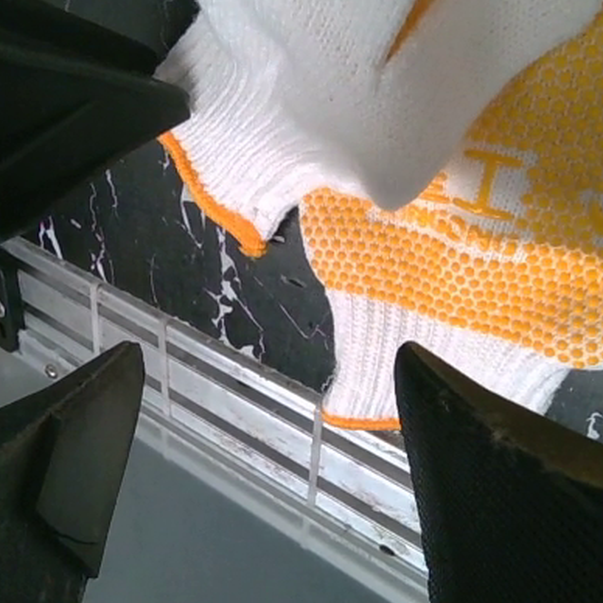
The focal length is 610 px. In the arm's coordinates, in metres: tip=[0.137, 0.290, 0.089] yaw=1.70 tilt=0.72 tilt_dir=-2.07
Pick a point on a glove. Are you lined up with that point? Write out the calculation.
Glove: pixel (306, 86)
Where the gripper would land if lowered straight down: (389, 263)
Error right in the picture: about -0.016 m
Error up in the picture: about 0.058 m
Picture right, in the arm's axes = (cos(yaw), sin(yaw)) = (cos(1.70), sin(1.70)) = (-0.129, 0.992)
Picture up, in the arm's axes = (-sin(yaw), cos(yaw)) = (-0.992, -0.129)
Move = error right * picture right + error up * picture up = -0.016 * (-0.129, 0.992) + 0.058 * (-0.992, -0.129) = (-0.055, -0.023) m
Goal = tip + move = (0.137, 0.290) + (-0.055, -0.023) = (0.082, 0.267) m
Distance to move = sqrt((-0.055)^2 + (-0.023)^2) = 0.060 m
Lined up (within 0.02 m)? 0.060 >= 0.02, so no
